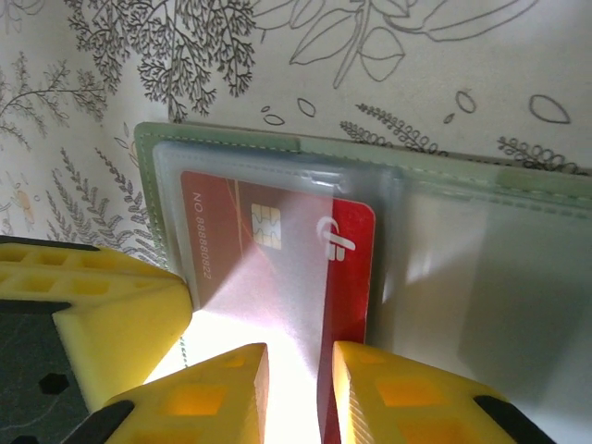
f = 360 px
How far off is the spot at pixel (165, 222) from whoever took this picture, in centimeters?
11.6 cm.

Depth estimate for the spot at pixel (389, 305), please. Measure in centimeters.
8.5 cm.

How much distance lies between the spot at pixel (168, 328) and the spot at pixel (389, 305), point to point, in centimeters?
6.7 cm.

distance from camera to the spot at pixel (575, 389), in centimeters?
7.0 cm.

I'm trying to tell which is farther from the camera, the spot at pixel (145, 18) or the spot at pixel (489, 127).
The spot at pixel (145, 18).

